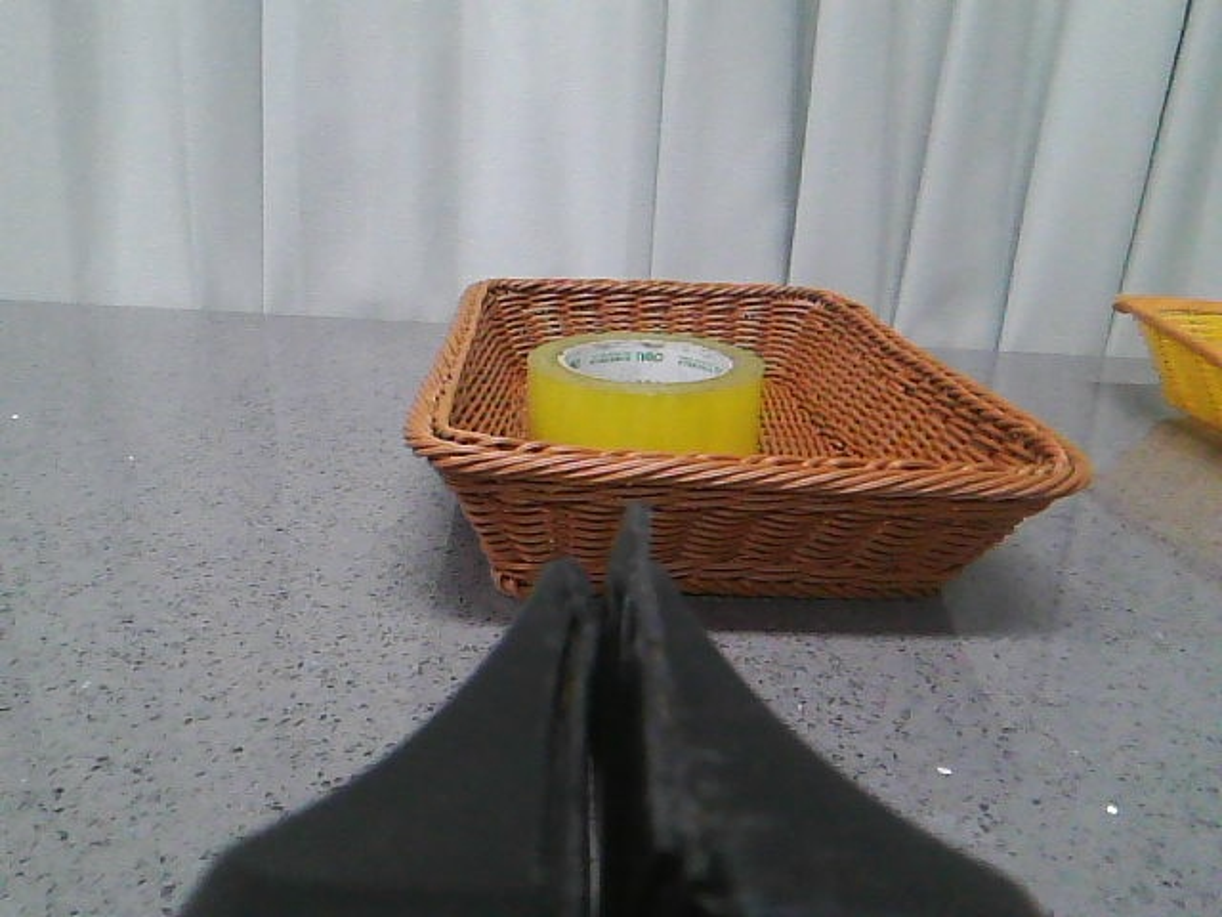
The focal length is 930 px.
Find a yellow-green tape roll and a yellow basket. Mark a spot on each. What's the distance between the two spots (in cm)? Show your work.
Yellow-green tape roll: pixel (617, 390), depth ≈ 38.9 cm
Yellow basket: pixel (1180, 329), depth ≈ 57.7 cm
Offset across the image ≈ 34.8 cm
Depth offset = 57.7 - 38.9 = 18.8 cm
Straight-line distance = √(offset across the image² + depth offset²) = √(34.8² + 18.8²) = 39.6 cm
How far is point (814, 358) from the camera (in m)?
0.572
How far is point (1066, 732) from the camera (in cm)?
28.9
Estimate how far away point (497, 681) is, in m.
0.087
